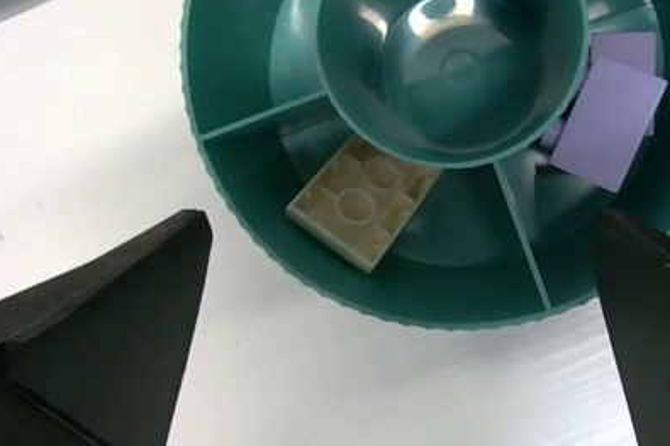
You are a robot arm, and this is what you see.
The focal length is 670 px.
> Would a line sliding down from the top of the photo reach the purple lego at (611,122) before the pale yellow lego at (367,202)?
[A] yes
[B] no
A
> If the photo were flipped upside down, which of the purple lego at (611,122) or the pale yellow lego at (367,202) would end up nearer the top edge?
[A] the purple lego
[B] the pale yellow lego
B
> Suppose the camera were aimed squarely at the pale yellow lego at (367,202). Which way, left or right, should it pan to center the purple lego at (611,122)?
[A] left
[B] right
B
